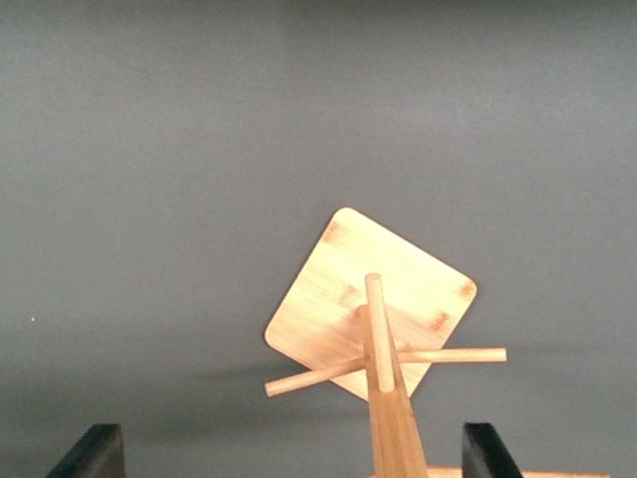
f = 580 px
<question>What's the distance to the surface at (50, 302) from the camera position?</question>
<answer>About 603 millimeters</answer>
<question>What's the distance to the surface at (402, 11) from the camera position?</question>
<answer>About 556 millimeters</answer>
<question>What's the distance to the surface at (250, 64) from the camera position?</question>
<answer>About 566 millimeters</answer>
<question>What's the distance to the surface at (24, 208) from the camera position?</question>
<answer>About 591 millimeters</answer>
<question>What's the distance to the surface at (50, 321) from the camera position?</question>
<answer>About 606 millimeters</answer>
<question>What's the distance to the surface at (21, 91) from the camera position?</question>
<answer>About 576 millimeters</answer>
